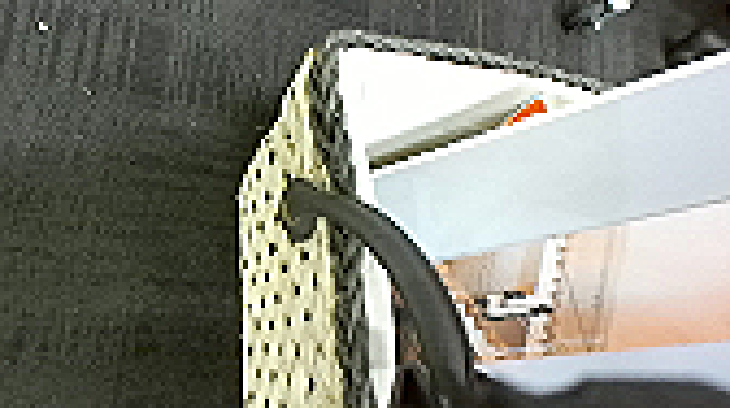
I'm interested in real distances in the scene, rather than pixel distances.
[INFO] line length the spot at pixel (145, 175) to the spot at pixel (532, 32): 0.69m.
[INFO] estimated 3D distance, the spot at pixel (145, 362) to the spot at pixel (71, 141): 0.23m.
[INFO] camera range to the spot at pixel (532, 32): 0.71m.
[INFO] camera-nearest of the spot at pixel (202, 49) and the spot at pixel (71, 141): The spot at pixel (71, 141).
